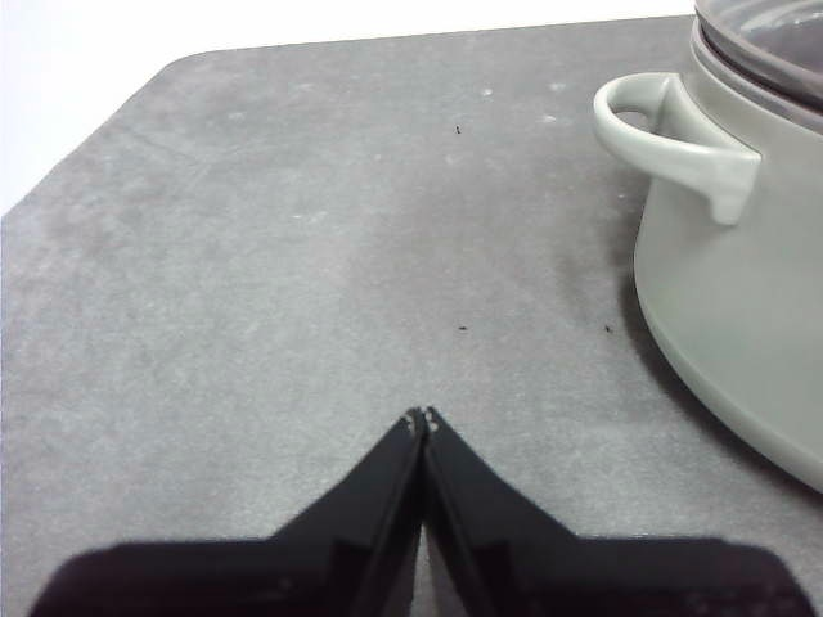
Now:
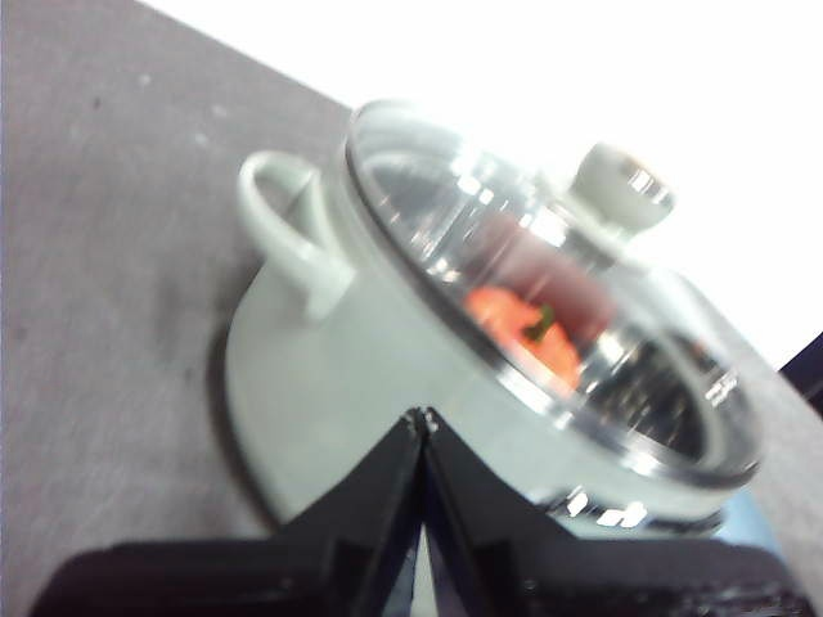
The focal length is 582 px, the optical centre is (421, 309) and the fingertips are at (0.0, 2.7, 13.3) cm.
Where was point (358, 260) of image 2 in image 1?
[758, 140]
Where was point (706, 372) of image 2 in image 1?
out of view
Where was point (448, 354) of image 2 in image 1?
out of view
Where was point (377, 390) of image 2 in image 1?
out of view
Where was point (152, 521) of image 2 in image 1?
[621, 467]
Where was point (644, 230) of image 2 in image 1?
out of view
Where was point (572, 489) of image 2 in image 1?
out of view
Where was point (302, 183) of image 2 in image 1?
[662, 88]
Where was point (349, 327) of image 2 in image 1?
[776, 212]
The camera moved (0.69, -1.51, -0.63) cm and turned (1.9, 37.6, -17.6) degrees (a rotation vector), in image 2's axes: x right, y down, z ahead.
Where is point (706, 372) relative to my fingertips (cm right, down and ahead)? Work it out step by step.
Match in image 1: out of view, so can't triangulate
Estimated depth ≈ 33.1 cm
Right of the camera = (x − centre x) × depth ÷ focal length = (706 − 421) × 33.1 ÷ 582 = 16.2 cm
Down from the camera = (y − centre y) × depth ÷ focal length = (372 − 309) × 33.1 ÷ 582 = 3.6 cm
Offset = (right, down, depth) − fingertips = (16.2, 3.6, 33.1) − (0.0, 2.7, 13.3) = (16.2, 0.9, 19.8) cm
Is that point where the fingertips would close? no
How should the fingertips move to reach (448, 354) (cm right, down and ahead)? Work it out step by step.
Match in image 1: out of view, so can't triangulate
Estimated depth ≈ 19.2 cm
Right of the camera = (x − centre x) × depth ÷ focal length = (448 − 421) × 19.2 ÷ 582 = 0.9 cm
Down from the camera = (y − centre y) × depth ÷ focal length = (354 − 309) × 19.2 ÷ 582 = 1.5 cm
Offset = (right, down, depth) − fingertips = (0.9, 1.5, 19.2) − (0.0, 2.7, 13.3) = (0.9, -1.2, 5.9) cm
Is that point where the fingertips would close? no
